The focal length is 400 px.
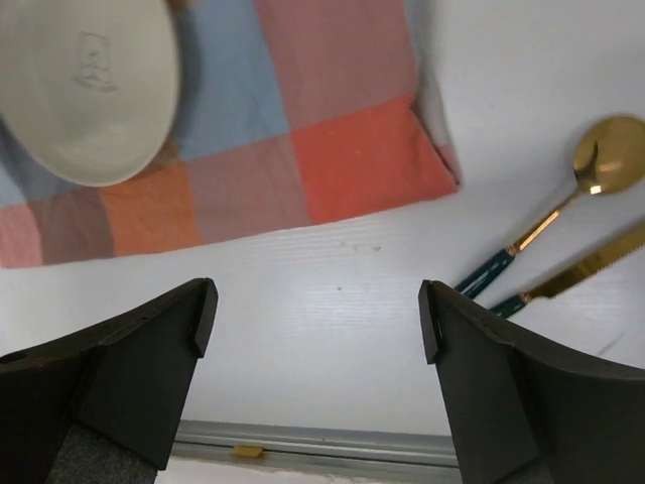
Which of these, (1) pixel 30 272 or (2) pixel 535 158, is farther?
(1) pixel 30 272

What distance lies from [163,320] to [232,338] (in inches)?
10.59

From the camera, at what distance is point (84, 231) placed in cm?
38.3

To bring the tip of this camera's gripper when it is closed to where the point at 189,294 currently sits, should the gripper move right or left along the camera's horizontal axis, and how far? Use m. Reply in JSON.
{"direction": "left", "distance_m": 0.041}

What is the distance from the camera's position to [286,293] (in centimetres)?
33.3

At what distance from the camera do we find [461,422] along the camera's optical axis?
109mm

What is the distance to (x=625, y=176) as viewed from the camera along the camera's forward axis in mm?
228

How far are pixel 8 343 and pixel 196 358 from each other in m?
0.503

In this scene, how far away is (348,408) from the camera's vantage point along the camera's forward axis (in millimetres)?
348

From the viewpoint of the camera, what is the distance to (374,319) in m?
0.313

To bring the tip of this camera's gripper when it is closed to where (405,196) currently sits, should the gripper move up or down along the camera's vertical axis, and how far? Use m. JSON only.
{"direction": "up", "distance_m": 0.048}

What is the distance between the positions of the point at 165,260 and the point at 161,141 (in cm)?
11.7

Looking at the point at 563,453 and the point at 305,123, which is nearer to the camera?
the point at 563,453

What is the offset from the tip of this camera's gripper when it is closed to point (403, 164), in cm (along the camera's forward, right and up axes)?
(11.2, 5.3, 6.8)

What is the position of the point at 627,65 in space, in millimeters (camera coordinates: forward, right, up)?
(216, 163, 96)

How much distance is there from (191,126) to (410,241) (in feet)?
0.627

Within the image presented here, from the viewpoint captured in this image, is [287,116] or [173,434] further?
[287,116]

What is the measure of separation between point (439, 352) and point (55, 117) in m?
0.384

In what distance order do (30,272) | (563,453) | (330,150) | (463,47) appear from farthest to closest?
1. (30,272)
2. (330,150)
3. (463,47)
4. (563,453)

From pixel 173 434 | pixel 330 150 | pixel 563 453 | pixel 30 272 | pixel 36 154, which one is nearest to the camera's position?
pixel 563 453

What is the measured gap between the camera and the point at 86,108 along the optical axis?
337 millimetres

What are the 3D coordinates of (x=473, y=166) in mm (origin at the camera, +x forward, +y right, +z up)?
(257, 92, 47)

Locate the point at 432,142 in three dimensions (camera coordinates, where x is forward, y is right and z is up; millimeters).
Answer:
(257, 66, 63)

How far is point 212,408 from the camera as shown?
1.326 ft

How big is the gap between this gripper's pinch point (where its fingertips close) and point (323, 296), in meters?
0.176

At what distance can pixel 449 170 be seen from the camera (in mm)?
260

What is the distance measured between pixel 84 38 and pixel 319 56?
20.5cm
